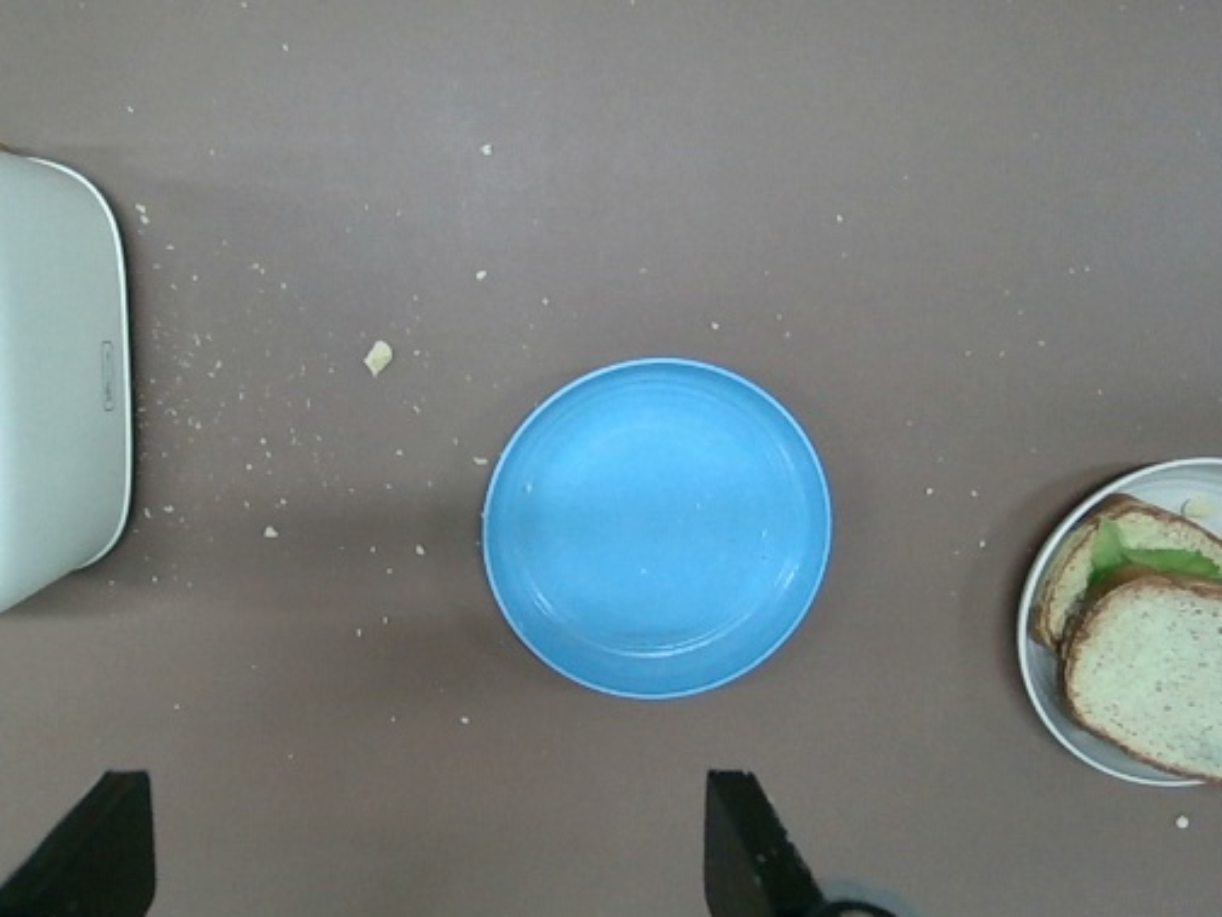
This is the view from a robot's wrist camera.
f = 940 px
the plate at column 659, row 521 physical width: 19.9 cm
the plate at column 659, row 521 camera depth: 55.1 cm
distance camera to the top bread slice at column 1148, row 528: 54.1 cm
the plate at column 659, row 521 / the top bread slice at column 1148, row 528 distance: 28.4 cm
